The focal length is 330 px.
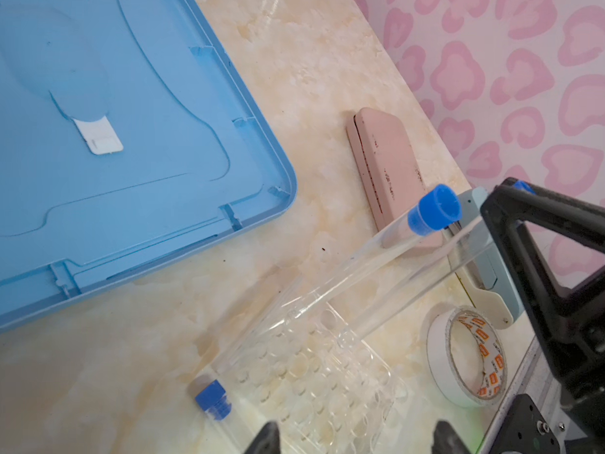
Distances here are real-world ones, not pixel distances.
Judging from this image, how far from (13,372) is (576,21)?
1.971 feet

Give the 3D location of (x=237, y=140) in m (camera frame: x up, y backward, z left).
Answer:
(0.069, -0.304, 0.053)

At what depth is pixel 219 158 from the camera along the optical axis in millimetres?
289

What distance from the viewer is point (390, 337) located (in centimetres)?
28.9

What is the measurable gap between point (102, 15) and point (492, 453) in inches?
19.06

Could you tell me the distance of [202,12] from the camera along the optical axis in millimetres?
336

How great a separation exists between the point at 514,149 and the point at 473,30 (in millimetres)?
172

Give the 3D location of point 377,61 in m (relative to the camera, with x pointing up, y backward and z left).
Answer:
(0.226, -0.488, -0.113)

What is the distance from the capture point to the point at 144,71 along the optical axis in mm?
294

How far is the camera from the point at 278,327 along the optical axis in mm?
251

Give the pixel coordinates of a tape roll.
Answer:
(466, 361)

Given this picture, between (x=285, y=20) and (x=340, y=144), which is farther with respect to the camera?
(x=285, y=20)

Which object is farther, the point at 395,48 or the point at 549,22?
the point at 395,48

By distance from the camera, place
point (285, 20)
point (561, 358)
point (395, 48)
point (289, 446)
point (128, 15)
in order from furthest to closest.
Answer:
point (395, 48) → point (285, 20) → point (128, 15) → point (289, 446) → point (561, 358)

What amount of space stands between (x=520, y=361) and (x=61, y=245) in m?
0.445

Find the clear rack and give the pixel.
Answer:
(318, 381)

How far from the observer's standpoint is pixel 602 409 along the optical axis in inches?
3.94

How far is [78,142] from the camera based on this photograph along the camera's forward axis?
247 millimetres

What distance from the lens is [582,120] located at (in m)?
0.390
